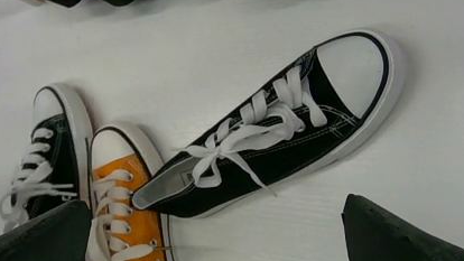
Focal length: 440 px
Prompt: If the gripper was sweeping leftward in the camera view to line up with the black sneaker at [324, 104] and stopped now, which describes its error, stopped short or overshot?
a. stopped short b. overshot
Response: b. overshot

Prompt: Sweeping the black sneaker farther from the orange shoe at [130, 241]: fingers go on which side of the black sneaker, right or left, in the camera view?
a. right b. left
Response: b. left

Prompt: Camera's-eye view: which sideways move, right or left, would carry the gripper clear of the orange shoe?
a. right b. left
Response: a. right

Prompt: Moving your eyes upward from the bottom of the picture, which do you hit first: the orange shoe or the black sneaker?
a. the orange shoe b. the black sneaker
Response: a. the orange shoe

